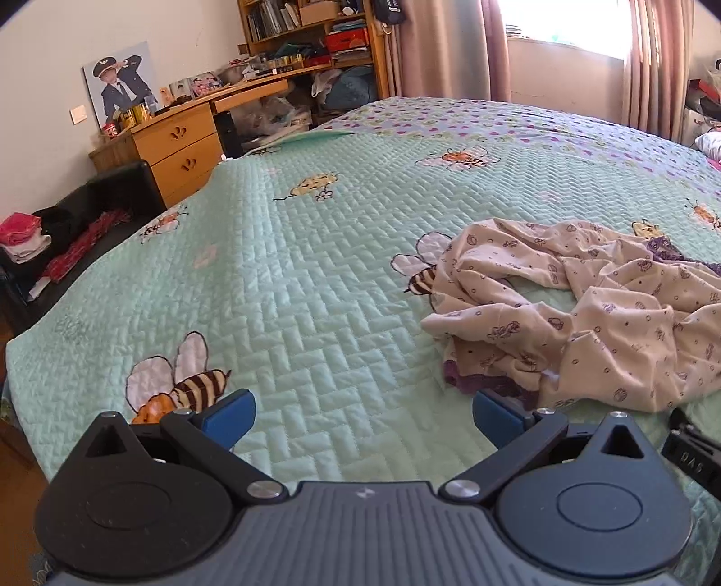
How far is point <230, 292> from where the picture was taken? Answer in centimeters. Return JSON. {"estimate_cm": 34.3}
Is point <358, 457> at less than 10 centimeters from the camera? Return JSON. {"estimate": false}
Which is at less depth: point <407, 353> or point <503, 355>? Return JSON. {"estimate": "point <503, 355>"}
